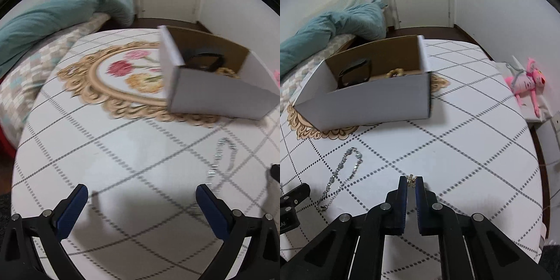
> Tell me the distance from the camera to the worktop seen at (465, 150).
Around 15.1cm.
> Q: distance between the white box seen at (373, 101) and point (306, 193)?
Around 14.5cm.
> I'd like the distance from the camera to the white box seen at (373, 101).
Around 13.5cm.
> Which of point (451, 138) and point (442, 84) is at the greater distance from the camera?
Point (442, 84).
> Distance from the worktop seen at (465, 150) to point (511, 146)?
Around 7.1cm.
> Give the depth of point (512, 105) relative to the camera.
Around 18.1cm.
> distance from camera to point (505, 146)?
Around 15.0cm.
